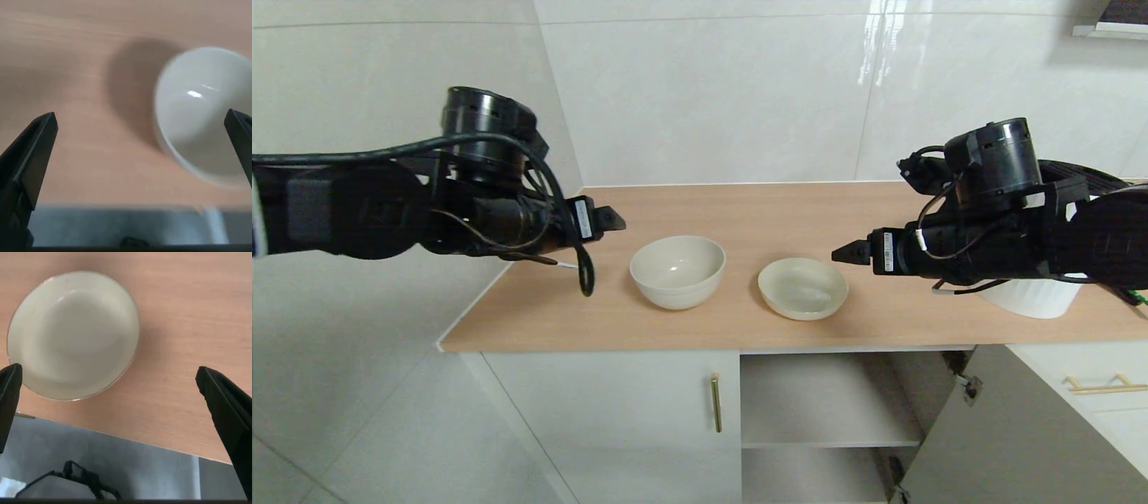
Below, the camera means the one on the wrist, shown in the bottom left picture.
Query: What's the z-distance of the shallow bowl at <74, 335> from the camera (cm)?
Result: 25 centimeters
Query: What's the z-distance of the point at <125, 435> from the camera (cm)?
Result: 22 centimeters
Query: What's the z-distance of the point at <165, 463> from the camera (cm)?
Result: 93 centimeters
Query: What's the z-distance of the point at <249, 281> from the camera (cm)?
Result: 26 centimeters
